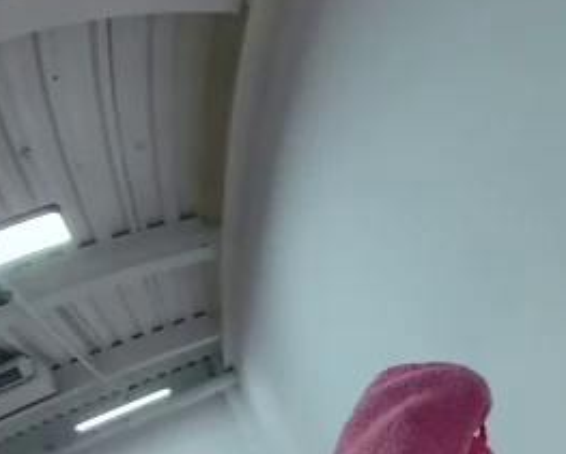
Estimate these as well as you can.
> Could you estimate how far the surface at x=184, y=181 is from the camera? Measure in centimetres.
The surface at x=184, y=181 sits about 266.4 cm away.
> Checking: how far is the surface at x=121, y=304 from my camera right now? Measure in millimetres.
About 3374 mm from the camera.
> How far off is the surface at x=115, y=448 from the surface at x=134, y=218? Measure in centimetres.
Approximately 398.3 cm.
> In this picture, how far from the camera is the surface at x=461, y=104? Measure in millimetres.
It's 657 mm away.
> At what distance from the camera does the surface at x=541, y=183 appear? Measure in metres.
0.498 m from the camera.
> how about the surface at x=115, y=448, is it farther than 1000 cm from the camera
no
